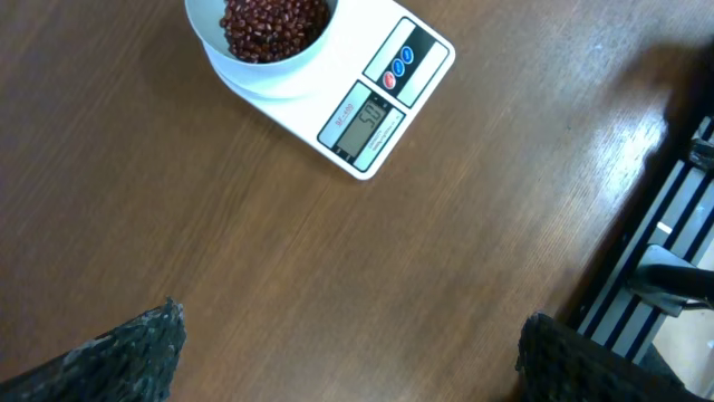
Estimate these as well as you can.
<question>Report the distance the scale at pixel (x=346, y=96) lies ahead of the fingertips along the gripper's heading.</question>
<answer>26.9 cm</answer>
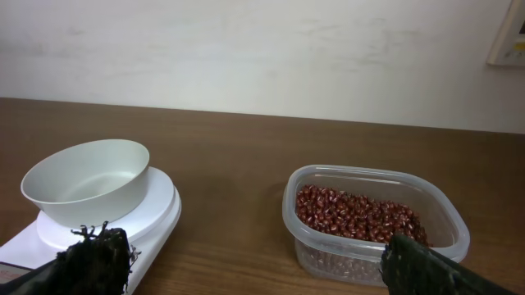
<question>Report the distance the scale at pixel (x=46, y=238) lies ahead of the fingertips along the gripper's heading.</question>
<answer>12.9 cm</answer>
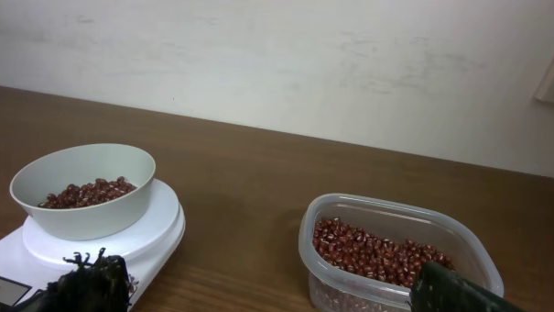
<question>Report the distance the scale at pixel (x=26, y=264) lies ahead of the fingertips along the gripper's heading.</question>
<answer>12.7 cm</answer>
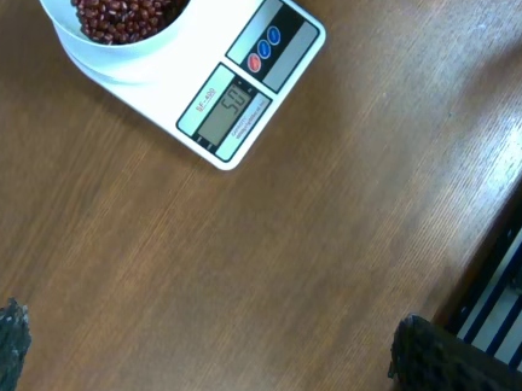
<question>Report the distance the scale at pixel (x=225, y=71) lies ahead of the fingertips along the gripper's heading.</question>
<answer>27.4 cm</answer>
